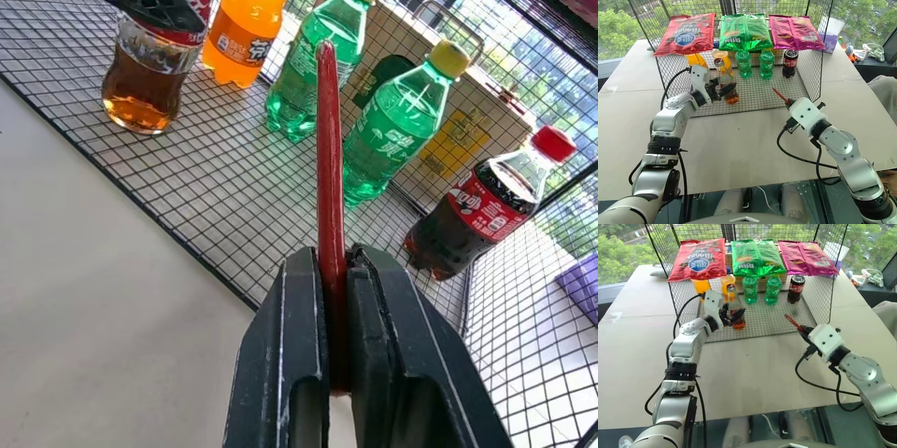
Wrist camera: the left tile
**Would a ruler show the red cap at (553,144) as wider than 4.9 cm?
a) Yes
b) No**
b

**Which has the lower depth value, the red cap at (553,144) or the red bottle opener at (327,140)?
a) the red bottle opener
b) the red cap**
a

